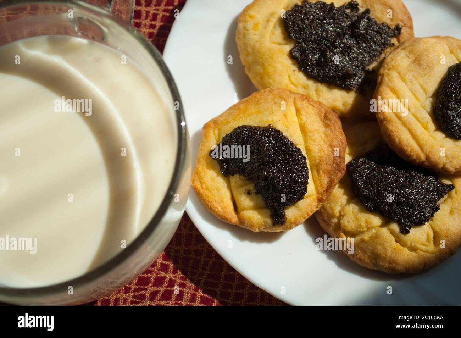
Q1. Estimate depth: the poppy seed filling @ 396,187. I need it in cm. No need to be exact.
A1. ~30 cm.

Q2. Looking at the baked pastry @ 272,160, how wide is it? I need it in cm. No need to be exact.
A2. ~7 cm.

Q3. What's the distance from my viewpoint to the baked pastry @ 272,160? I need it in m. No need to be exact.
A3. ~0.29 m.

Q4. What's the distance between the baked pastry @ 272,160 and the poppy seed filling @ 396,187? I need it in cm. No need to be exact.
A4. ~6 cm.

